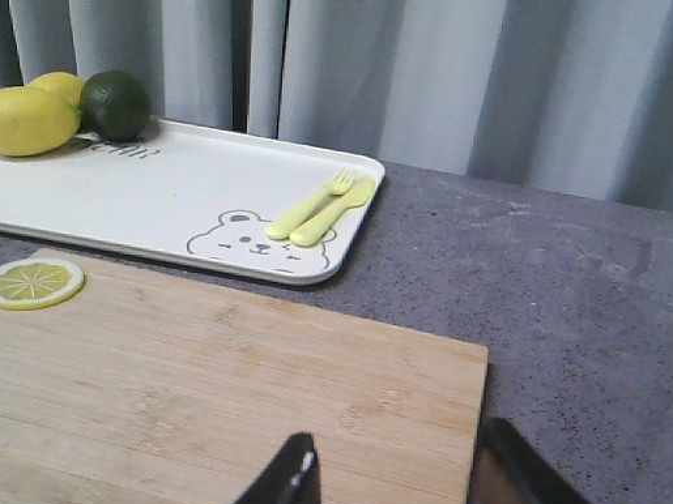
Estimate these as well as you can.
Query: Robot, how far forward along the approach axis is the cutting board @ column 139, row 398 from your fingertips?
Result: 21 cm
Query: Estimate the left/right move needed to align the gripper with the cutting board @ column 139, row 398.
Result: 14 cm left
